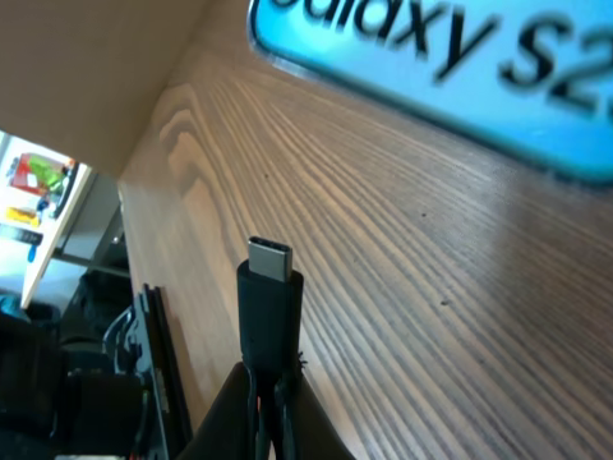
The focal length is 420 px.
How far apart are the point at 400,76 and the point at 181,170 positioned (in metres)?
0.47

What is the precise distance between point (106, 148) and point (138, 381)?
19.58 inches

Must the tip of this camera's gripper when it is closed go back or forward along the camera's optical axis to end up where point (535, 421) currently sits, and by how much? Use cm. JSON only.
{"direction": "forward", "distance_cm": 6.2}

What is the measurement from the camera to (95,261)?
2.00m

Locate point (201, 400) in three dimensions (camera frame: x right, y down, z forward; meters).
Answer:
(-0.082, 0.133, 0.316)

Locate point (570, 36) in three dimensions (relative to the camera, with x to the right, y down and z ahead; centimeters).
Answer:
(3.1, -2.3, 5.2)

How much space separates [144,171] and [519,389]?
58.2 cm

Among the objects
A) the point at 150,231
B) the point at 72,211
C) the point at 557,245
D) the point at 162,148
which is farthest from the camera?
the point at 72,211

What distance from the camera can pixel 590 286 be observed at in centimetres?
15.8

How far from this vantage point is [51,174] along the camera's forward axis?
68.31 inches

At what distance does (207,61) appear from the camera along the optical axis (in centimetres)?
55.5

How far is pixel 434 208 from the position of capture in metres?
0.22

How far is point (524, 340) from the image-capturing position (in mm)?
167

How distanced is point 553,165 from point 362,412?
184mm

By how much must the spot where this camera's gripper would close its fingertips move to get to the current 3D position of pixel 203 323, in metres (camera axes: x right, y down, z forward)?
(-0.079, 0.046, 0.253)

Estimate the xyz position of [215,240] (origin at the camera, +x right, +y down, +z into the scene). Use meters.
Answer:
(-0.085, 0.010, 0.377)

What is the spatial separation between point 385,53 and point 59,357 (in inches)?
12.40

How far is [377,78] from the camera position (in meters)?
0.07

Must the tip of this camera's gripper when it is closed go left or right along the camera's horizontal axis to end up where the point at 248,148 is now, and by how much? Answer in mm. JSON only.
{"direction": "left", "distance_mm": 46}

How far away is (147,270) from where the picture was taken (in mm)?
483

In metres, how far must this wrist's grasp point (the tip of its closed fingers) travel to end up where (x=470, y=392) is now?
0.12

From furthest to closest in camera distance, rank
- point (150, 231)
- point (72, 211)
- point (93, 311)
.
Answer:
point (93, 311) > point (72, 211) > point (150, 231)

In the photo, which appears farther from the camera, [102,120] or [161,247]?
[102,120]

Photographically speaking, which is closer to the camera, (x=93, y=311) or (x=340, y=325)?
(x=340, y=325)

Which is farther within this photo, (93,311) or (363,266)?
(93,311)

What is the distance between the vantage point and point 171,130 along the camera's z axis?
1.900 feet

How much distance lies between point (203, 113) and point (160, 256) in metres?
0.18
